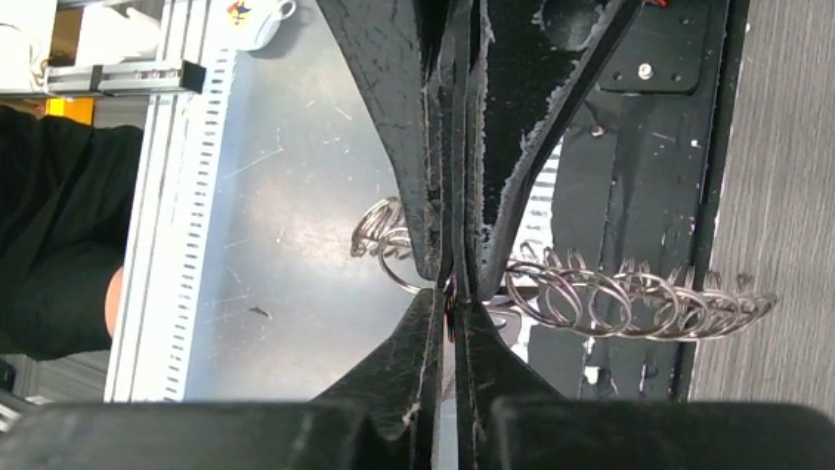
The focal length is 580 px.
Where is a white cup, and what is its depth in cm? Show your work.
Position in the image: (253, 15)
Edge pixels: (219, 15), (290, 15)
Size in pixels = 290 − 219 = 71 px
True size ≈ 7.1 cm
Distance = focal length × true size ÷ size in pixels = 580 × 7.1 ÷ 71 = 58.0 cm
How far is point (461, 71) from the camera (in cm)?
8.7
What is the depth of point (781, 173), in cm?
36.9
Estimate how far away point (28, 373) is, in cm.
205.2
